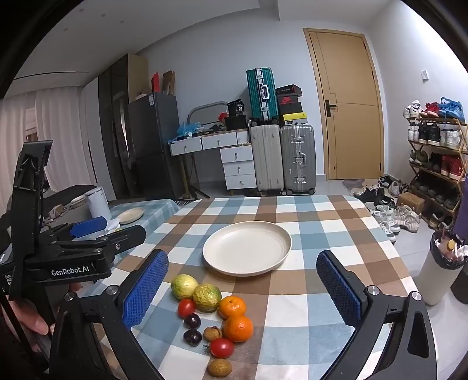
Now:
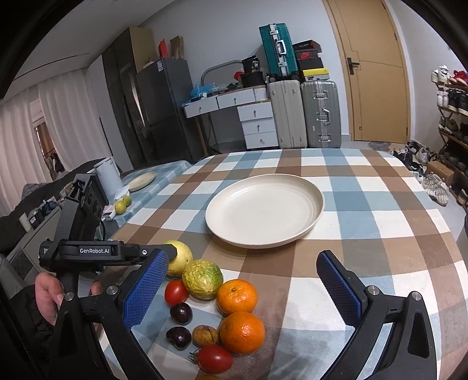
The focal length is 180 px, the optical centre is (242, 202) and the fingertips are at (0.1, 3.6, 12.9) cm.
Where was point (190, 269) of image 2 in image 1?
[199, 289]
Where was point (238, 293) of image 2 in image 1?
[234, 303]
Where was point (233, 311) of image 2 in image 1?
[231, 315]
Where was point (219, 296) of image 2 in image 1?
[221, 306]
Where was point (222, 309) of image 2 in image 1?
[223, 314]
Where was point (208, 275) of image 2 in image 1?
[213, 293]
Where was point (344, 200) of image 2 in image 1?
[308, 240]
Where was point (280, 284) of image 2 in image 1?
[261, 300]
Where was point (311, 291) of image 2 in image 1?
[283, 303]
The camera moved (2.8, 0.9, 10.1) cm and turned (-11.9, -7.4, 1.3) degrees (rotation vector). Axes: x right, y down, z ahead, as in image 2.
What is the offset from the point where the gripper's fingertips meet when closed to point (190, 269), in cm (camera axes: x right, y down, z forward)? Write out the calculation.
In image 1: (199, 289)
Lens distortion: significant, but it mostly cancels in the depth
With the camera's turn undone = (199, 289) rotated by (11.9, 7.4, -1.3) degrees = (227, 246)
Disparity in x = 227 − 190 = 37 px
Pixels from centre = 227 − 242 = -15 px
Depth = (focal length × move right − pixels from centre × move ahead) ÷ disparity = (180 × 2.8 − (-15) × 10.1) ÷ 37 = (504 − (-151.5)) ÷ 37 = 655.5 ÷ 37 = 17.7 cm
Right of the camera ≈ -5.6 cm
Down from the camera ≈ 7.2 cm
From the fingertips = (right, down, depth) − fingertips = (-5.6, 7.2, 17.7) − (0.1, 3.6, 12.9) = (-5.7, 3.6, 4.8) cm
Between the fingers? no
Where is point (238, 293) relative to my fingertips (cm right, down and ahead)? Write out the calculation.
In image 1: (234, 303)
Lens distortion: too large to triangulate
Estimated depth ≈ 15.9 cm
Right of the camera ≈ -0.4 cm
Down from the camera ≈ 8.9 cm
From the fingertips = (right, down, depth) − fingertips = (-0.4, 8.9, 15.9) − (0.1, 3.6, 12.9) = (-0.5, 5.3, 3.0) cm
Between the fingers? no
